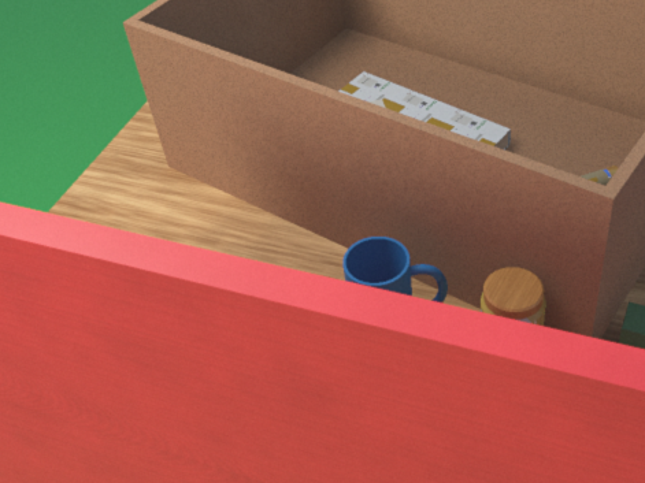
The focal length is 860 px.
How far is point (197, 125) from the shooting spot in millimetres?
1043

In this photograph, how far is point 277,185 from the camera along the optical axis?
40.10 inches

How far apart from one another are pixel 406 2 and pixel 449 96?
0.529 ft

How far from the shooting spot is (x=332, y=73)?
1263mm

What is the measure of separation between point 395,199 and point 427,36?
447 millimetres

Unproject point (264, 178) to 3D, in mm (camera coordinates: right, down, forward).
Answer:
(-68, -75, 1026)

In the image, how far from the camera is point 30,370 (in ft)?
1.764

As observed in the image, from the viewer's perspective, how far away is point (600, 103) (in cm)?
113.2

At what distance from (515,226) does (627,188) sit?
113 millimetres

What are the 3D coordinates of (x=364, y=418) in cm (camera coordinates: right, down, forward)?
(2.1, 8.6, 42.3)

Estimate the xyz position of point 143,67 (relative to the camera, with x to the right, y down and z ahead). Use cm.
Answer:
(-21.5, -20.9, 103.7)

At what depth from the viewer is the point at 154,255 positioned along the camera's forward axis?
412 mm

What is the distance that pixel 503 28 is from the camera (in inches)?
45.42

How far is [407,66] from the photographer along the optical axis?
1.254 m

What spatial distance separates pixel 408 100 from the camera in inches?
45.34
